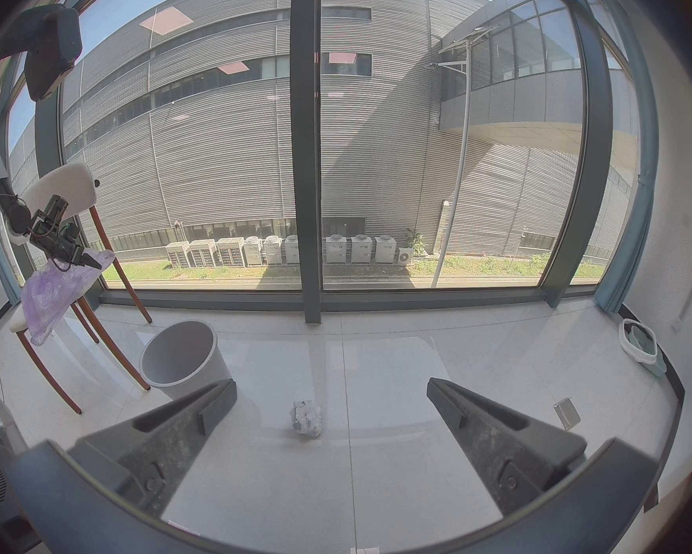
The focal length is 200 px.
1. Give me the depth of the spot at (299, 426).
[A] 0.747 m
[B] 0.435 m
B
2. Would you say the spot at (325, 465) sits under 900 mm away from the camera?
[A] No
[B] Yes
B
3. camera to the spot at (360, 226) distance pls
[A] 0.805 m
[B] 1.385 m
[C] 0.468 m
A
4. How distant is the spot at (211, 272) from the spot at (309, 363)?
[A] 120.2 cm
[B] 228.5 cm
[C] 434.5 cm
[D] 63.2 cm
D
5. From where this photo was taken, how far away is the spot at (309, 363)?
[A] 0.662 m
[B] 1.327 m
A
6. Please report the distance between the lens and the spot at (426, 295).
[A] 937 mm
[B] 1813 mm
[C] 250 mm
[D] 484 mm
A
